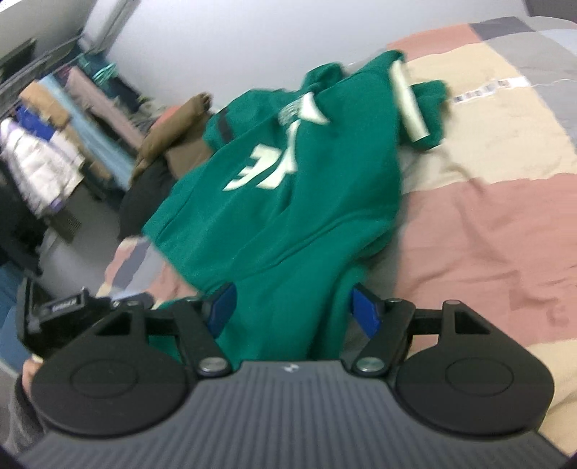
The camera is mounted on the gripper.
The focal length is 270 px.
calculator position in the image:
Not in view.
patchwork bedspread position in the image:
[486, 224]
